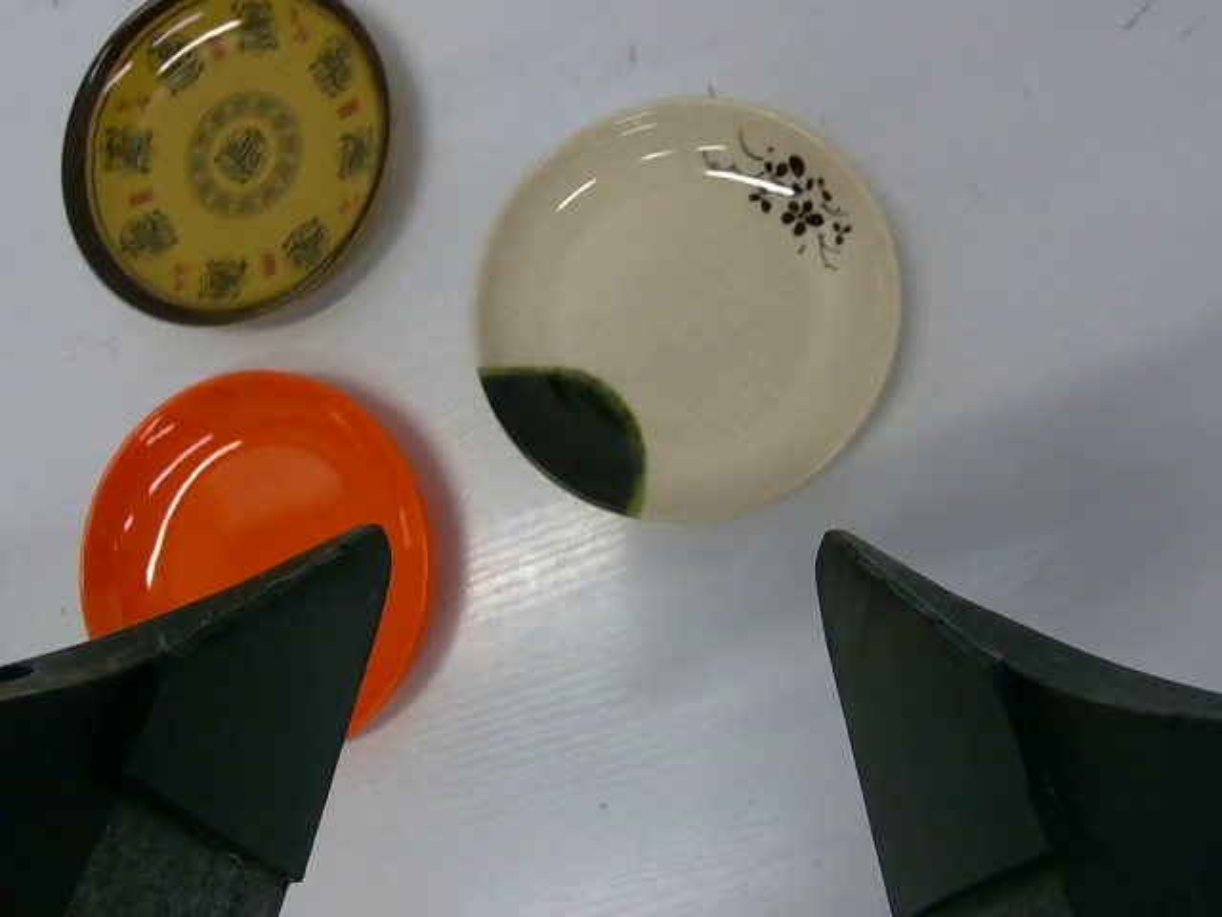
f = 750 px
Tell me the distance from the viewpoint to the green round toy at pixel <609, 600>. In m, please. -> I can't see the green round toy here.
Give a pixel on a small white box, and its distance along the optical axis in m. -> I can't see the small white box here.
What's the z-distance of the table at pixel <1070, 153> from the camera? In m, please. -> 0.26 metres
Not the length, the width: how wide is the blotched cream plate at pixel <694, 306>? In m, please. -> 0.15 metres
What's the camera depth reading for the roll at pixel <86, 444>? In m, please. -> I'd need a view that shows the roll, and this one doesn't.
